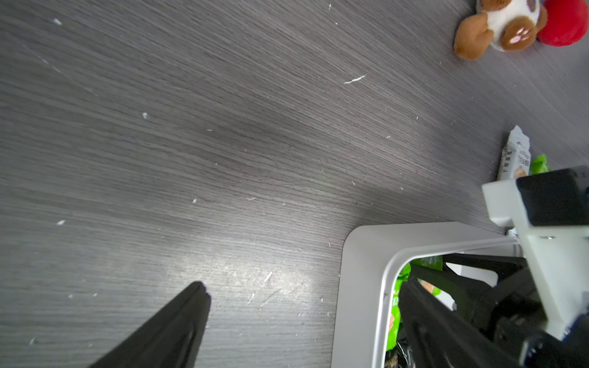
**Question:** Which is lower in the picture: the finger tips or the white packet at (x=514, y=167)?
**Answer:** the finger tips

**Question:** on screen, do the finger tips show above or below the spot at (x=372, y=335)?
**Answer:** above

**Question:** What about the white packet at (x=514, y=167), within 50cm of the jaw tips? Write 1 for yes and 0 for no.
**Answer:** 1

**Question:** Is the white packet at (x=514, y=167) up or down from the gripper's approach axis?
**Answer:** down

